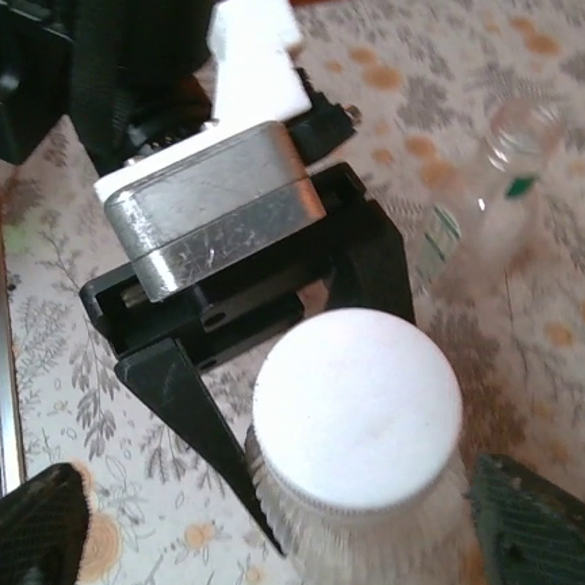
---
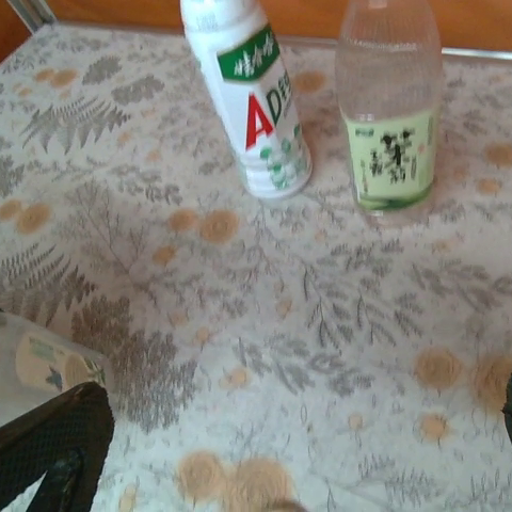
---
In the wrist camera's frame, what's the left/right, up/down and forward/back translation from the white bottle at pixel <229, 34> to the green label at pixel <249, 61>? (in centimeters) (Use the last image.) Right: 1.0 centimetres, down: 0.9 centimetres, forward: 1.5 centimetres.
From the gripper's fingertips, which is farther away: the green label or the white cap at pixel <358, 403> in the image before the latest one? The green label.
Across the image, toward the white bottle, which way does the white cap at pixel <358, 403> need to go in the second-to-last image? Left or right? Right.
